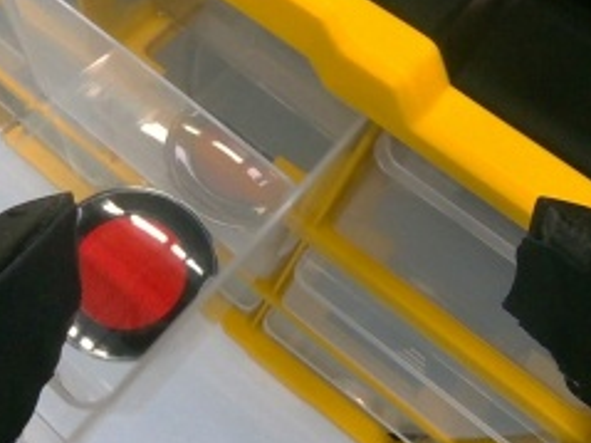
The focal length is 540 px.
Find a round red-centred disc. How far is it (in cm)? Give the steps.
Pixel: (134, 268)
Opposite edges: (133, 216), (133, 327)
Span in pixels = 327 - 216 = 111 px
Physical span ≈ 3.8 cm
Distance = focal length * physical span / span in pixels = 540 * 3.8 / 111 = 18.5 cm
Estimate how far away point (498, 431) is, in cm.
20.4
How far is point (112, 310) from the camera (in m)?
0.180
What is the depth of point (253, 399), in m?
0.384
